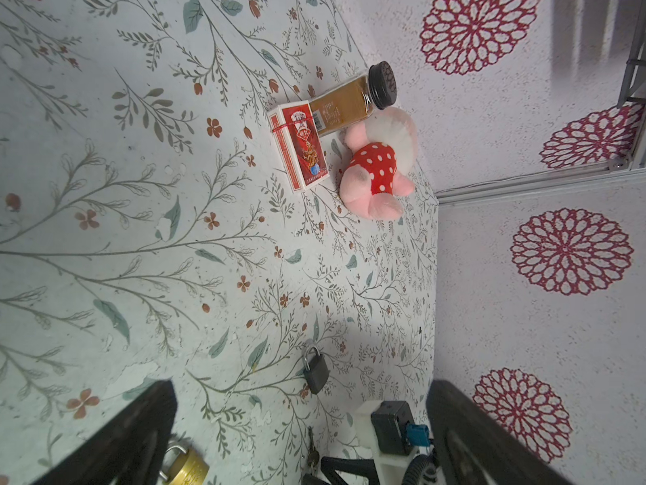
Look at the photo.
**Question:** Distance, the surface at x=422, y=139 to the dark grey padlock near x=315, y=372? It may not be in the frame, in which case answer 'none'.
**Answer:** approximately 0.636 m

